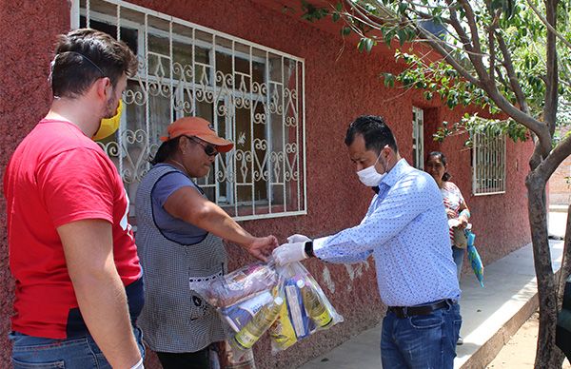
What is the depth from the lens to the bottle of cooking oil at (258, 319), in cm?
247.7
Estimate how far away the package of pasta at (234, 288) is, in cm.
252.1
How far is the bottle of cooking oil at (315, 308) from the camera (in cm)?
259.2
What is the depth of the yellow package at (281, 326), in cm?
252.9
